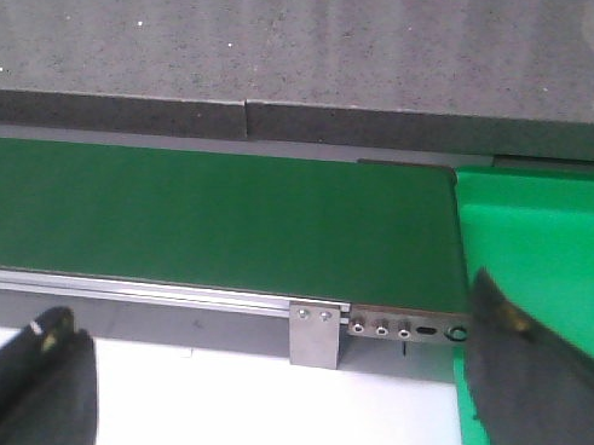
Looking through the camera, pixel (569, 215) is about 55.5 cm away.
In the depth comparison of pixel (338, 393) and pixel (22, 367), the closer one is pixel (22, 367).
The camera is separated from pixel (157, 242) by 42.6 cm.
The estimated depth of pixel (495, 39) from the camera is 61.4 cm.
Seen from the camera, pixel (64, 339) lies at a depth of 10.0 cm.
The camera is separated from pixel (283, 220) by 44.4 cm.
